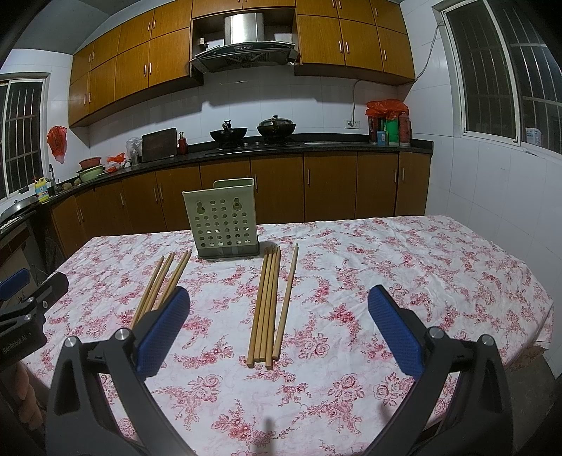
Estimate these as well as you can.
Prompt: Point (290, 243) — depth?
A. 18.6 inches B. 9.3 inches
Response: A. 18.6 inches

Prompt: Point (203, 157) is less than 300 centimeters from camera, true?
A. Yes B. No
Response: A. Yes

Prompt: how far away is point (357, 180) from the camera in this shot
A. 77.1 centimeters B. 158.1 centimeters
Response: B. 158.1 centimeters

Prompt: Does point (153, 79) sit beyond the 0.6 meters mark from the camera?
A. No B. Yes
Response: B. Yes

